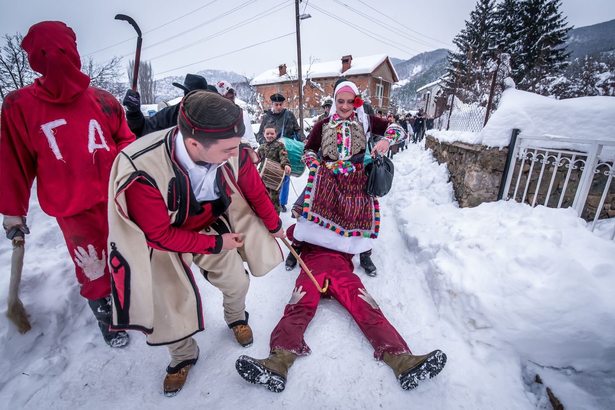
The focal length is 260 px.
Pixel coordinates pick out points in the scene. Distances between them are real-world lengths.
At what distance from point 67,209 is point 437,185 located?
4550 millimetres

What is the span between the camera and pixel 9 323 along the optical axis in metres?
1.70

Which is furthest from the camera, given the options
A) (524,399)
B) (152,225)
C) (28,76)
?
(28,76)

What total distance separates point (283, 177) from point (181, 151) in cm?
207

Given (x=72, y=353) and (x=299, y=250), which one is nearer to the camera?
(x=72, y=353)

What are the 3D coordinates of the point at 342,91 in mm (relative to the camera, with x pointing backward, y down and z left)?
(-2598, -1137, -352)

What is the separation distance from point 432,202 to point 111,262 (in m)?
3.87

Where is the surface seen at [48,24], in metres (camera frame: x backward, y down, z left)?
(-1.55, -1.08, 1.55)

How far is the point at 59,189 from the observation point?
5.29 feet

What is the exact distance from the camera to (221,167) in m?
1.63

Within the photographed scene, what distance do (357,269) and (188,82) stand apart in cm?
261

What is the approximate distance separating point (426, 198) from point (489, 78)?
403cm

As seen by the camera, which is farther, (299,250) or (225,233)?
(299,250)

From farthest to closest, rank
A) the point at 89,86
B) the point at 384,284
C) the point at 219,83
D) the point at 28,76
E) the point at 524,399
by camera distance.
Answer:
the point at 28,76 → the point at 219,83 → the point at 384,284 → the point at 89,86 → the point at 524,399

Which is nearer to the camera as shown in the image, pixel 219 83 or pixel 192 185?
pixel 192 185

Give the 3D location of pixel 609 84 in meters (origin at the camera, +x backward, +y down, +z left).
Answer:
(-14.47, -6.72, -16.83)

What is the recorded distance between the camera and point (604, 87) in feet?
48.0

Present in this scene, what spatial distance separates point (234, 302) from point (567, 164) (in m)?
3.30

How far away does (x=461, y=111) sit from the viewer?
6426mm

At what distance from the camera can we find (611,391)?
4.94ft

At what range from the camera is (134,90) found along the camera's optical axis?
2.53 m

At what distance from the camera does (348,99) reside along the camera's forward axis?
2598mm

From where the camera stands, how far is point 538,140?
8.75 ft
